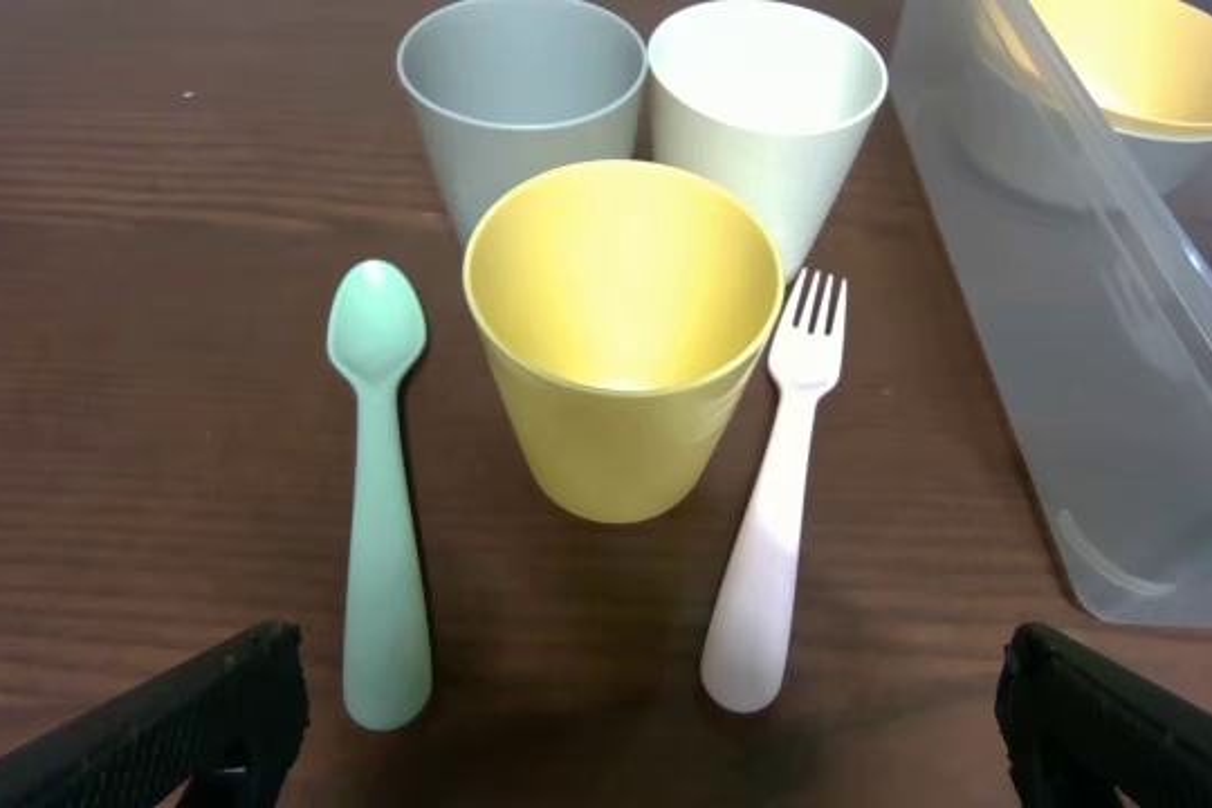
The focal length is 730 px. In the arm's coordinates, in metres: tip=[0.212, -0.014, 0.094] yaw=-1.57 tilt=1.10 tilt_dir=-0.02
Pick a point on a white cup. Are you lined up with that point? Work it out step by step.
White cup: at (768, 88)
Spot straight below the gripper: (611, 797)
Gap right in the image ~ 0.046 m
Gap up in the image ~ 0.218 m
Image right, in the arm's axes = (cos(yaw), sin(yaw)) = (cos(-1.57), sin(-1.57)) = (0.001, -1.000)
Image up, in the arm's axes = (-sin(yaw), cos(yaw)) = (1.000, 0.001)
Move = gap right * image right + gap up * image up = 0.046 * (0.001, -1.000) + 0.218 * (1.000, 0.001) = (0.218, -0.046) m
New position = tip + move = (0.212, -0.014) + (0.218, -0.046) = (0.430, -0.060) m
Length of the move = sqrt(0.218**2 + (-0.046)**2) = 0.223 m
Lined up (within 0.02 m)? 0.223 >= 0.02, so no
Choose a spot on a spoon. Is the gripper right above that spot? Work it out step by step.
Spoon: at (375, 322)
Spot straight below the gripper: (611, 797)
Gap right in the image ~ -0.087 m
Gap up in the image ~ 0.141 m
Image right, in the arm's axes = (cos(yaw), sin(yaw)) = (cos(-1.57), sin(-1.57)) = (0.001, -1.000)
Image up, in the arm's axes = (-sin(yaw), cos(yaw)) = (1.000, 0.001)
Move = gap right * image right + gap up * image up = -0.087 * (0.001, -1.000) + 0.141 * (1.000, 0.001) = (0.141, 0.087) m
New position = tip + move = (0.212, -0.014) + (0.141, 0.087) = (0.353, 0.073) m
Length of the move = sqrt(0.141**2 + 0.087**2) = 0.166 m
Lined up (within 0.02 m)? 0.166 >= 0.02, so no
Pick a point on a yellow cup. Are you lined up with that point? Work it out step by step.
Yellow cup: at (625, 261)
Spot straight below the gripper: (611, 797)
Gap right in the image ~ -0.003 m
Gap up in the image ~ 0.127 m
Image right, in the arm's axes = (cos(yaw), sin(yaw)) = (cos(-1.57), sin(-1.57)) = (0.001, -1.000)
Image up, in the arm's axes = (-sin(yaw), cos(yaw)) = (1.000, 0.001)
Move = gap right * image right + gap up * image up = -0.003 * (0.001, -1.000) + 0.127 * (1.000, 0.001) = (0.127, 0.003) m
New position = tip + move = (0.212, -0.014) + (0.127, 0.003) = (0.339, -0.011) m
Length of the move = sqrt(0.127**2 + 0.003**2) = 0.127 m
Lined up (within 0.02 m)? 0.127 >= 0.02, so no
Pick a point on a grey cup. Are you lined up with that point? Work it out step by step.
Grey cup: at (519, 68)
Spot straight below the gripper: (611, 797)
Gap right in the image ~ -0.042 m
Gap up in the image ~ 0.213 m
Image right, in the arm's axes = (cos(yaw), sin(yaw)) = (cos(-1.57), sin(-1.57)) = (0.001, -1.000)
Image up, in the arm's axes = (-sin(yaw), cos(yaw)) = (1.000, 0.001)
Move = gap right * image right + gap up * image up = -0.042 * (0.001, -1.000) + 0.213 * (1.000, 0.001) = (0.213, 0.042) m
New position = tip + move = (0.212, -0.014) + (0.213, 0.042) = (0.425, 0.028) m
Length of the move = sqrt(0.213**2 + 0.042**2) = 0.217 m
Lined up (within 0.02 m)? 0.217 >= 0.02, so no
